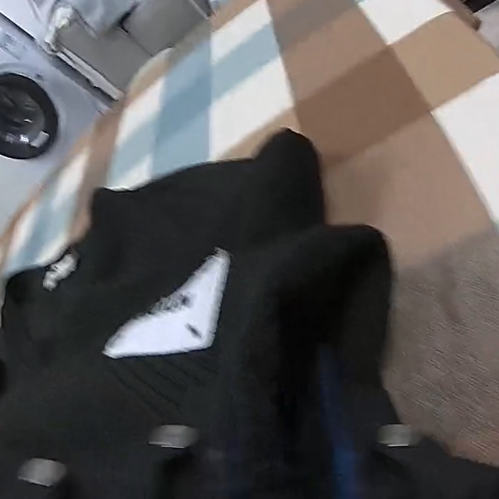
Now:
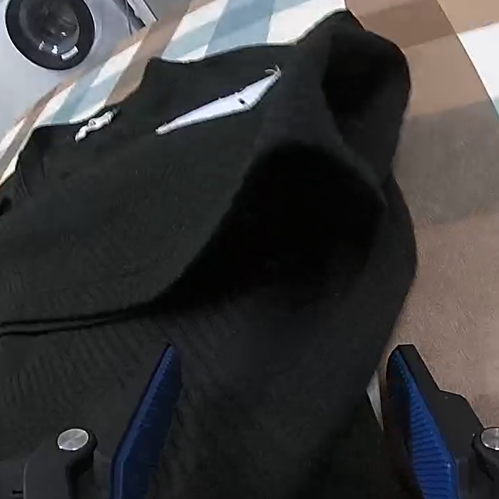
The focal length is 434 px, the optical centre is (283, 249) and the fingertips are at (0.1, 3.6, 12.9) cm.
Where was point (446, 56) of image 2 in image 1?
[425, 158]
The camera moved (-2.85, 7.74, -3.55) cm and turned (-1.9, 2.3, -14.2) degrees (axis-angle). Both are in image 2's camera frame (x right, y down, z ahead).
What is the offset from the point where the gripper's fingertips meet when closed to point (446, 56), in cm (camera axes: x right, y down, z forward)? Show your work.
Same point in image 1: (425, 158)
Lens distortion: too large to triangulate
Estimated depth ≈ 21.6 cm
Right of the camera ≈ 9.2 cm
Down from the camera ≈ -10.9 cm
Offset = (right, down, depth) - fingertips = (9.2, -10.9, 21.6) - (0.1, 3.6, 12.9) = (9.1, -14.5, 8.7) cm
Between the fingers? no
